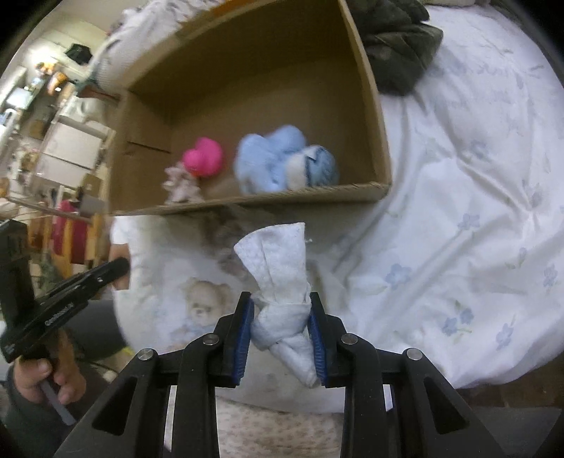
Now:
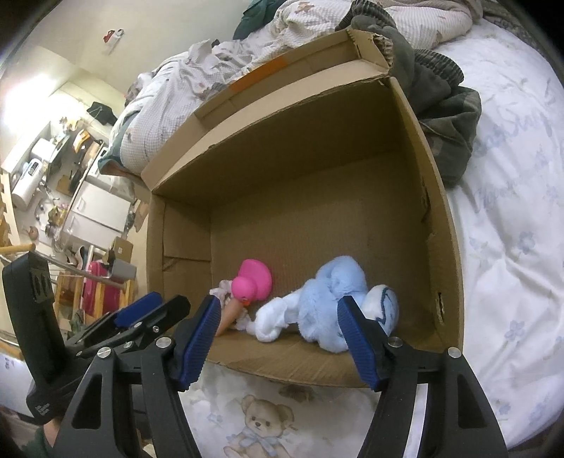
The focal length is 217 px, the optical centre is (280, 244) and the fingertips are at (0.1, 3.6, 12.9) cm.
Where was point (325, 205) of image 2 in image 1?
[277, 94]
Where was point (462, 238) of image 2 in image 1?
[408, 128]
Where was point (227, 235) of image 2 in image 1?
[187, 127]
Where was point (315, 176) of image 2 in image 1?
[272, 74]
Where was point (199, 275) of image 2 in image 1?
[158, 162]
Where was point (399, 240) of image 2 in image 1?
[343, 119]
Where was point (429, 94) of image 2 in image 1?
[387, 19]
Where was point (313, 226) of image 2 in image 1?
[265, 110]
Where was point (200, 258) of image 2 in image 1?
[161, 147]
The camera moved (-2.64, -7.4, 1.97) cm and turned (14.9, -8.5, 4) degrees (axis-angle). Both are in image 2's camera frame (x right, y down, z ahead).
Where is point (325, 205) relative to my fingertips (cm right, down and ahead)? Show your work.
Match in image 1: (277, 94)
Lens distortion: too large to triangulate
Estimated depth ≈ 22.2 cm
Right of the camera = (x - centre x) · depth / focal length = (325 - 280) · 22.2 / 217 = 4.6 cm
Down from the camera = (y - centre y) · depth / focal length = (205 - 244) · 22.2 / 217 = -4.0 cm
From the fingertips = (right, down, depth) - fingertips = (4.6, -4.0, 22.2) - (0.1, 3.6, 12.9) = (4.5, -7.6, 9.3) cm
Between the fingers? no
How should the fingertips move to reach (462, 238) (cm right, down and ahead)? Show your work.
Match in image 1: (408, 128)
Lens distortion: too large to triangulate
Estimated depth ≈ 15.0 cm
Right of the camera ≈ 17.0 cm
Down from the camera ≈ -0.6 cm
From the fingertips = (right, down, depth) - fingertips = (17.0, -0.6, 15.0) - (0.1, 3.6, 12.9) = (16.9, -4.2, 2.1) cm
Between the fingers? no
